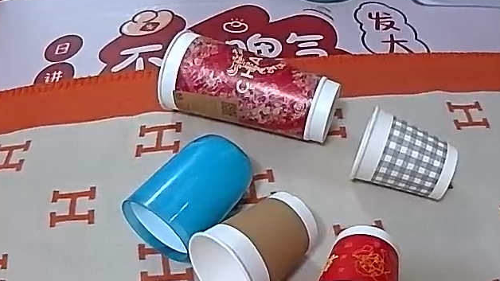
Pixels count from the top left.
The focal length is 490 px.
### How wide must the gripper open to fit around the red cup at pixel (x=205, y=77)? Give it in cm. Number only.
6.7

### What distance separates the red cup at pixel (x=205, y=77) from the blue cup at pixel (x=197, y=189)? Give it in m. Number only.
0.127

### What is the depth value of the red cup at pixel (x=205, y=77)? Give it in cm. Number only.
45.0

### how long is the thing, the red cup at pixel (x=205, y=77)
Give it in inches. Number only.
6.7

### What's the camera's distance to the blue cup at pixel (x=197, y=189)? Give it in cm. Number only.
38.4

